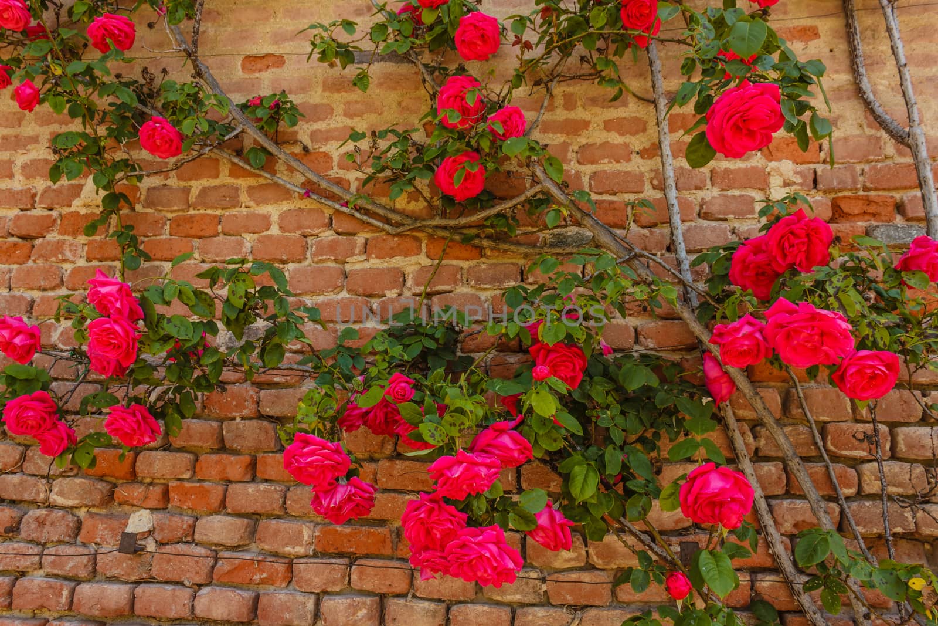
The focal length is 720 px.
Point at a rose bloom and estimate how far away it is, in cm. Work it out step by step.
Location: (808, 334)
Endpoints: (765, 318), (853, 347)
Span in the image = sqrt((853 - 765)**2 + (347 - 318)**2) = 93 px
Physical span ~ 13.2 cm
Depth = focal length * physical span / span in the image = 720 * 13.2 / 93 = 102.2 cm
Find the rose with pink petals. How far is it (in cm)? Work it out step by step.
Location: (483, 557)
Endpoints: (447, 546), (520, 568)
Span in the image = sqrt((520 - 447)**2 + (568 - 546)**2) = 76 px
Physical span ~ 11.1 cm
Depth = focal length * physical span / span in the image = 720 * 11.1 / 76 = 105.2 cm
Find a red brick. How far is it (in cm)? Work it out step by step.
Location: (354, 540)
Endpoints: (316, 538), (390, 541)
Span in the image = sqrt((390 - 316)**2 + (541 - 538)**2) = 74 px
Physical span ~ 14.0 cm
Depth = focal length * physical span / span in the image = 720 * 14.0 / 74 = 136.2 cm
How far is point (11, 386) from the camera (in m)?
1.332
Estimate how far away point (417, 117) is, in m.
1.534
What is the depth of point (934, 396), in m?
1.344
